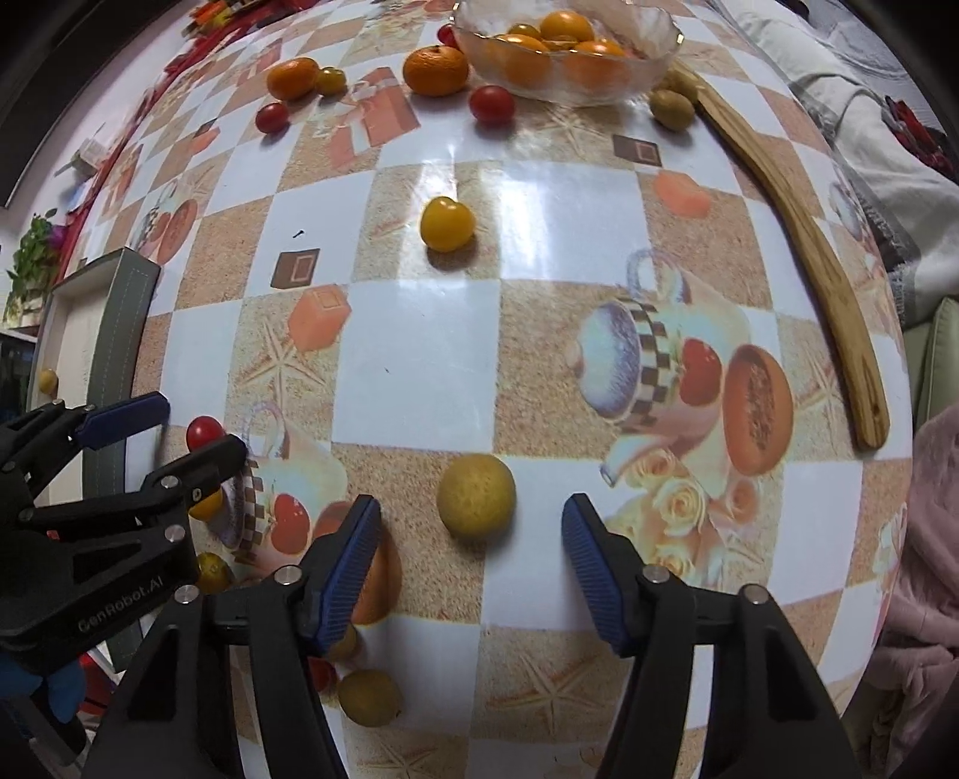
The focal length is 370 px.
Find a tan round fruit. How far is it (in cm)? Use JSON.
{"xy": [475, 495], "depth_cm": 10.6}
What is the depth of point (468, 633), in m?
0.123
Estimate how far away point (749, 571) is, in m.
0.109
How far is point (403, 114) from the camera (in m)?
0.154
